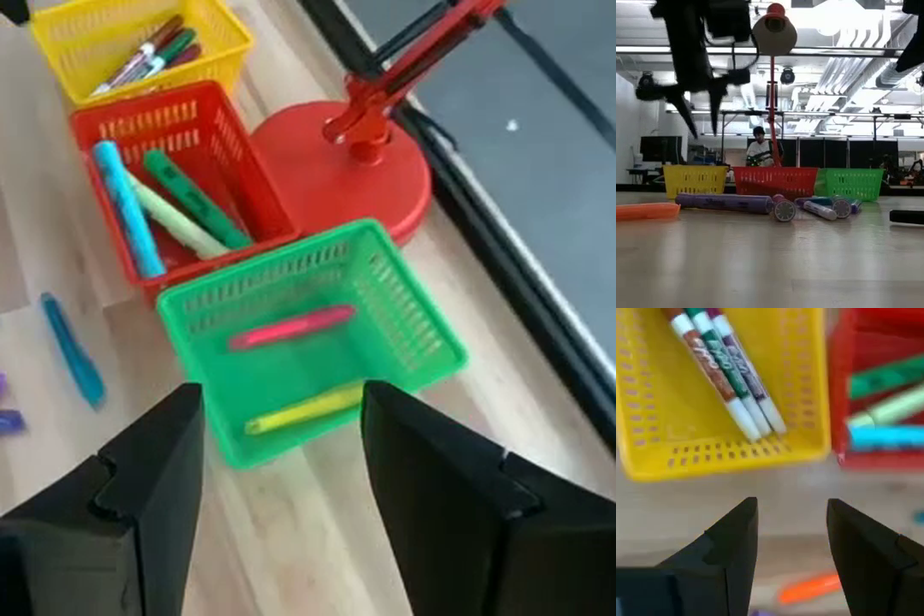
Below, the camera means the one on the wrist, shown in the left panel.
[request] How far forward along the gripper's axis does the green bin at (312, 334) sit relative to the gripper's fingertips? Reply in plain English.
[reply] The axial distance from the jaws to the green bin at (312, 334) is 10.0 inches.
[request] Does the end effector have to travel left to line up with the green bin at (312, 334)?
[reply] nope
